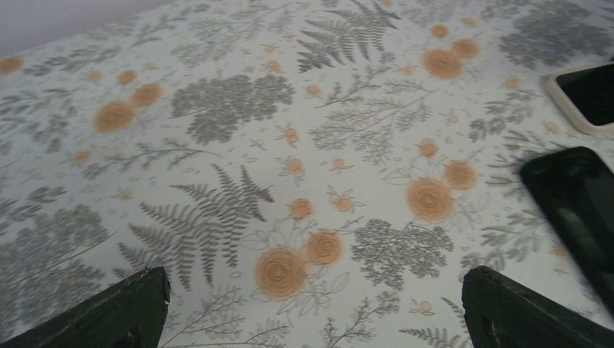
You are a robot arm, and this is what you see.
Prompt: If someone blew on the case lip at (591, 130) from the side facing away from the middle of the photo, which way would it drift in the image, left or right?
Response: Left

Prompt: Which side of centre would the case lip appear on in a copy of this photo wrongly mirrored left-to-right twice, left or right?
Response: Right

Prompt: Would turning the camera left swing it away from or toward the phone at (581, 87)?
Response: Away from

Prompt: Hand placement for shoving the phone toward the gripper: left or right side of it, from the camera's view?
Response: Right

